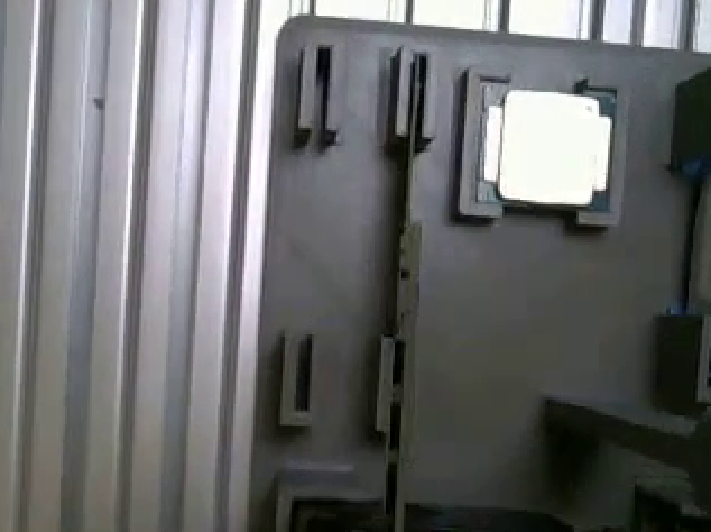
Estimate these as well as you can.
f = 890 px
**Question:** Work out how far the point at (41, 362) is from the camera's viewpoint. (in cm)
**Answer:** 34.2 cm.

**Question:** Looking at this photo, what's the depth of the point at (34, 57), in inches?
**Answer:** 13.9 in.

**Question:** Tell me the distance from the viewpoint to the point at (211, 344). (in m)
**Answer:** 0.353 m.

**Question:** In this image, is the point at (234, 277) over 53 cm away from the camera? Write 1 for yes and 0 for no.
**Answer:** 0

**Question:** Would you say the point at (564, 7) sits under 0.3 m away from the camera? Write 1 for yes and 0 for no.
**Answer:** 0

